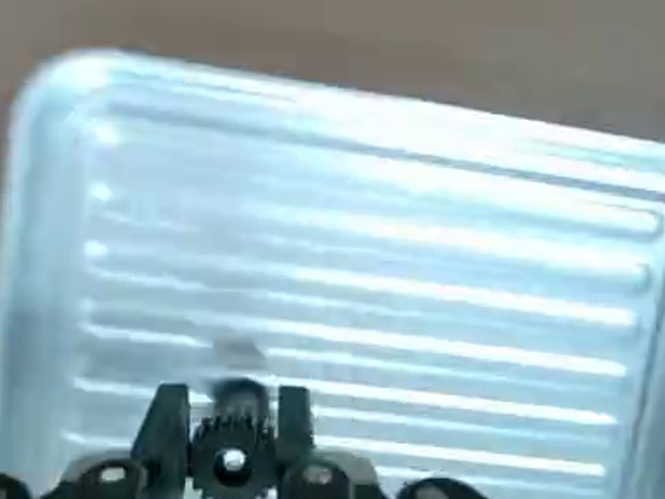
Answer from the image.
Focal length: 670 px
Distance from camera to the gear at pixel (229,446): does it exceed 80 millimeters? yes
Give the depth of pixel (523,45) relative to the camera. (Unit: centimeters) 24.2 centimeters
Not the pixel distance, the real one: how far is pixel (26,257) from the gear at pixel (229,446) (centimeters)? 10.5 centimeters
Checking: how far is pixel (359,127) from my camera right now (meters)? 0.229 meters
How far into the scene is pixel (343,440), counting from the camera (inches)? 9.8 inches
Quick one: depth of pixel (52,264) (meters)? 0.216 meters
